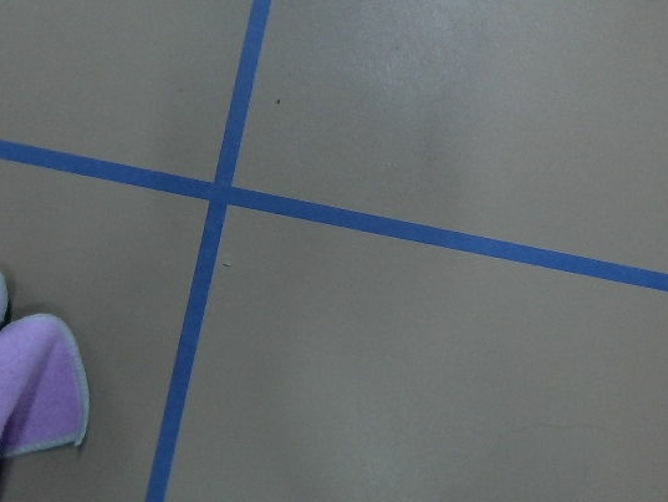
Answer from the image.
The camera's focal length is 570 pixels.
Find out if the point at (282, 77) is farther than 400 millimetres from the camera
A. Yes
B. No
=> B
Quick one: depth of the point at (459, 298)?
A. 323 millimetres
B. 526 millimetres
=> A
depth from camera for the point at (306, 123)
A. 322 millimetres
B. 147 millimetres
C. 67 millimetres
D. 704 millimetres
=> A
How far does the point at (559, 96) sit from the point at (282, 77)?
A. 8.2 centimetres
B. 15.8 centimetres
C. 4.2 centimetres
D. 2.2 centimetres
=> B
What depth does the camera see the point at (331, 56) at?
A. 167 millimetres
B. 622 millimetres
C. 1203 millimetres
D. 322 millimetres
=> D
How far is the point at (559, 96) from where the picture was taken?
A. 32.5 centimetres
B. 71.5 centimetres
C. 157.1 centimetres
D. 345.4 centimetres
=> A
